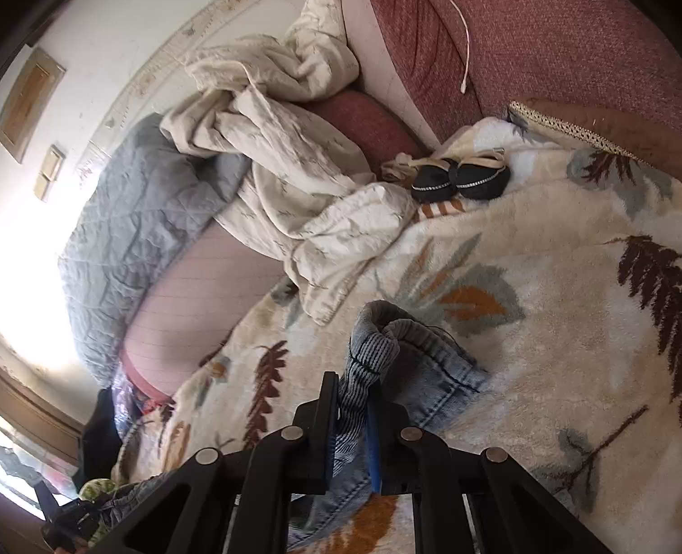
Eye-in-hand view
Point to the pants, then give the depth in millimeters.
(406, 350), 134 mm

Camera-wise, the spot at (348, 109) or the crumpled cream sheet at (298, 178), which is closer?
crumpled cream sheet at (298, 178)

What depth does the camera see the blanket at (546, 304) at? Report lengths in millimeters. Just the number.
151

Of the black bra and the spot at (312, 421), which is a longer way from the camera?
black bra

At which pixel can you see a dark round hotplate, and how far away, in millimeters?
no dark round hotplate in view

